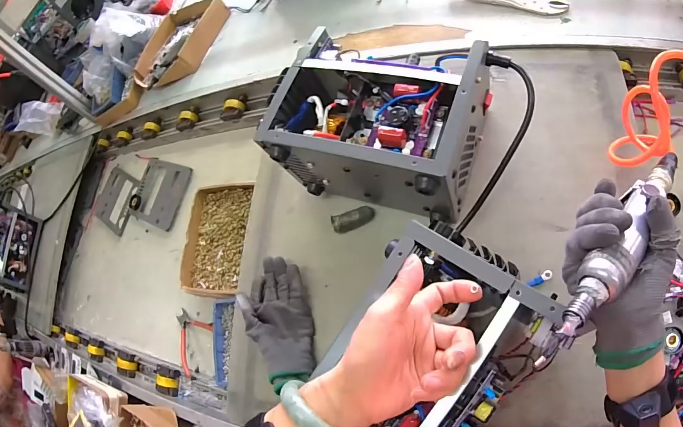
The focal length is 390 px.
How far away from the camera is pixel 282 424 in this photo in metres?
0.244

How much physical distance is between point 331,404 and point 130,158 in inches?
38.33

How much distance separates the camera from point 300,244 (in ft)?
1.843

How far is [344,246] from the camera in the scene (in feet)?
1.756

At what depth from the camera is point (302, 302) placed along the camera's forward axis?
1.696ft

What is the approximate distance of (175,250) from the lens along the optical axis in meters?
0.776

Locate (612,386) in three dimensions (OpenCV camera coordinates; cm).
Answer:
(21.8, 14.8, 23.8)

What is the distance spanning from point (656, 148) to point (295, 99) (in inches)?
17.27

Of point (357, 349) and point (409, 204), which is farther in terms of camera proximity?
point (409, 204)

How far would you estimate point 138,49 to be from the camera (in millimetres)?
881

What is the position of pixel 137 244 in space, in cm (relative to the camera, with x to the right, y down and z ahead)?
(-50.4, 7.0, 84.5)

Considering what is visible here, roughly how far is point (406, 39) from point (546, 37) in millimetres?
238

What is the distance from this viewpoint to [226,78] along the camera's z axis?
76.7 centimetres

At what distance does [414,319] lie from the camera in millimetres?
281

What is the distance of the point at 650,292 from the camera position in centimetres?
22.1

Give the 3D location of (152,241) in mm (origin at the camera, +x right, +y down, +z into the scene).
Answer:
(-446, 62, 822)

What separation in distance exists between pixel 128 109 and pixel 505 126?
954 millimetres

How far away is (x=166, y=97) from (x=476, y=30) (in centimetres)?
73.4

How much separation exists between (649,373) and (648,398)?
34 mm
